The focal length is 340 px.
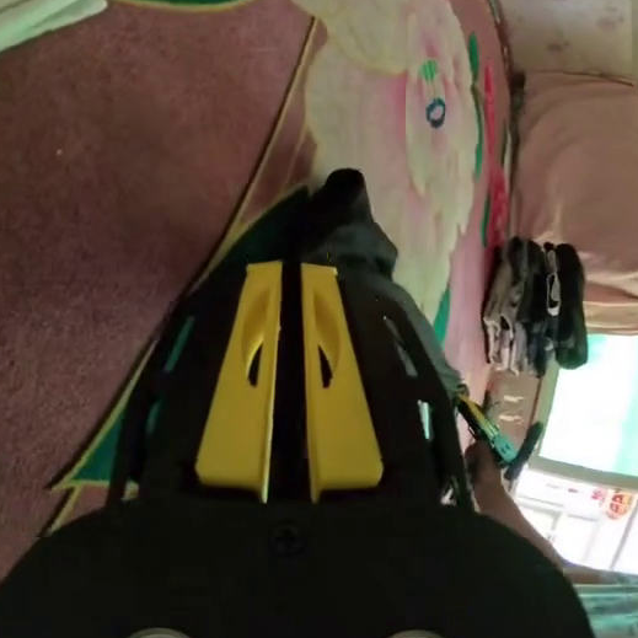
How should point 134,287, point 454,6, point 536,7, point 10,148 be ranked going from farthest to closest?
point 536,7 → point 454,6 → point 134,287 → point 10,148

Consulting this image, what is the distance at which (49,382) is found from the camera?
9.5cm

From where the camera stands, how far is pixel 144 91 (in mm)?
98

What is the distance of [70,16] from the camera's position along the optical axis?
0.209ft

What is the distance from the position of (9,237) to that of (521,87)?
6.043ft

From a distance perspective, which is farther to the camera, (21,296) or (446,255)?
(446,255)

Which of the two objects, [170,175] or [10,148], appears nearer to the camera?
[10,148]

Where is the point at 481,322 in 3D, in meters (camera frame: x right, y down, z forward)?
(0.445, 0.019, 0.896)

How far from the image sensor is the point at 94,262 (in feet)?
0.331

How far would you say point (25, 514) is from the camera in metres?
0.089

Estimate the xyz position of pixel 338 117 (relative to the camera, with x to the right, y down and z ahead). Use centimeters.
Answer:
(1.5, -13.4, 20.6)

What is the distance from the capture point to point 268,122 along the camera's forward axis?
0.508 ft

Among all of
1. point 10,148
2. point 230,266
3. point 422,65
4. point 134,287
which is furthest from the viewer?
point 422,65

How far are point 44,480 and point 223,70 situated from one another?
18.6 centimetres

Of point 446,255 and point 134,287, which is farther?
point 446,255

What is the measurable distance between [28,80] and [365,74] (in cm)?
24.3

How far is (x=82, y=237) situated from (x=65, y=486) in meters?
0.095

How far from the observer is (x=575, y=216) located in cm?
102.3

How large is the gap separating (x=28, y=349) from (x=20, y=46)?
3.88 inches

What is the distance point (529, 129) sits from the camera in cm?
115.8

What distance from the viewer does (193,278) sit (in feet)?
0.452

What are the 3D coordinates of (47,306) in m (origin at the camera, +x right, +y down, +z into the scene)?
(-0.088, -0.001, 0.090)
